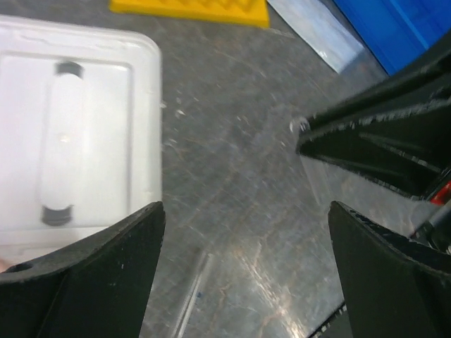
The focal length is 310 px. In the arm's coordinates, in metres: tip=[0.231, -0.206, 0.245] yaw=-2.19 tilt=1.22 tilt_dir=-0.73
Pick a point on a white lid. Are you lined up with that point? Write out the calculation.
White lid: pixel (53, 105)
Spot straight below the gripper: (190, 245)
Offset right in the picture ≈ -0.173 m
Offset up in the picture ≈ 0.158 m
Picture right, in the arm's axes = (cos(yaw), sin(yaw)) = (cos(-2.19), sin(-2.19)) = (-0.580, -0.814)
Picture up, in the arm's axes = (-sin(yaw), cos(yaw)) = (0.814, -0.580)
Move = offset right × picture right + offset up × picture up = -0.173 × (-0.580, -0.814) + 0.158 × (0.814, -0.580) = (0.229, 0.049) m
New position = tip + move = (0.231, -0.206) + (0.229, 0.049) = (0.460, -0.157) m
Distance to move = √(0.229² + 0.049²) = 0.234 m
Lined up (within 0.02 m)? 0.234 ≥ 0.02, so no
